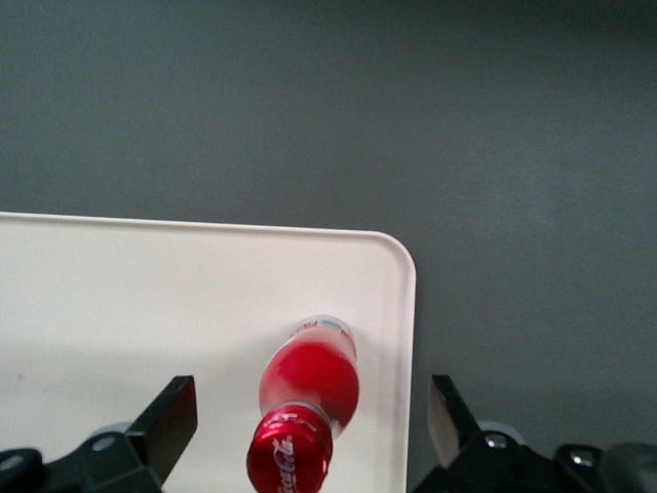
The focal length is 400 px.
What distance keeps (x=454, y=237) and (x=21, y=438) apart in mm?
385

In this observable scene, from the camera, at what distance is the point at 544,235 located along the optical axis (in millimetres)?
324

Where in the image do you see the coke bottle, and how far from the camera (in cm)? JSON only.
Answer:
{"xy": [308, 406], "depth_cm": 15.4}

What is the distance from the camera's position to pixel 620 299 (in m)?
0.321

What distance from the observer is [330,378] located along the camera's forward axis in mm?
195

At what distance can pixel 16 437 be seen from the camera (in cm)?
31.5

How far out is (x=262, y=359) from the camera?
0.318 metres

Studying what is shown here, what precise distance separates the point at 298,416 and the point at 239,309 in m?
0.185

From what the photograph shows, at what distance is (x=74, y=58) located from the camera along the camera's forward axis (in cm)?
33.3

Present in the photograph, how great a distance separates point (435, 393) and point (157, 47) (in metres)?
0.351

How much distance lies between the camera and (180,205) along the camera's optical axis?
32.5 centimetres

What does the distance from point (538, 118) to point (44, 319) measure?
1.448 feet

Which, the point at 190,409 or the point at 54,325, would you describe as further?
the point at 54,325

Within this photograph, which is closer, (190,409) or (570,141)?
(190,409)

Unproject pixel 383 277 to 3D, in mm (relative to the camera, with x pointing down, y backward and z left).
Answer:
(25, -321, -41)

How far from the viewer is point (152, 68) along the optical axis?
13.08 inches

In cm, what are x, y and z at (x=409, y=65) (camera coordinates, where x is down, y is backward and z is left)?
(-15.4, -33.2, -6.4)
